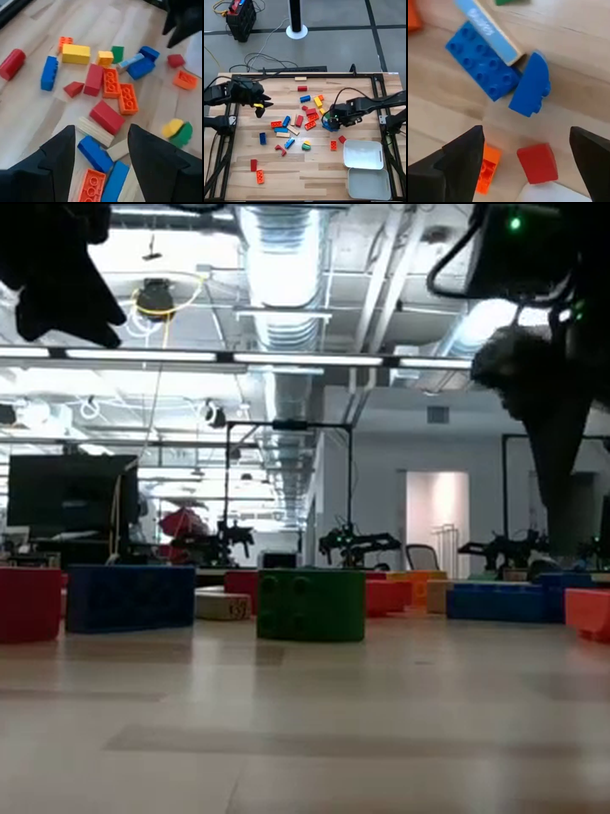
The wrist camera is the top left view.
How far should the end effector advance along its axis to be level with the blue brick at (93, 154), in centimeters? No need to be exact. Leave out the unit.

16

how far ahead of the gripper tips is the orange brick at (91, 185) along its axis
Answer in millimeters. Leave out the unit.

131

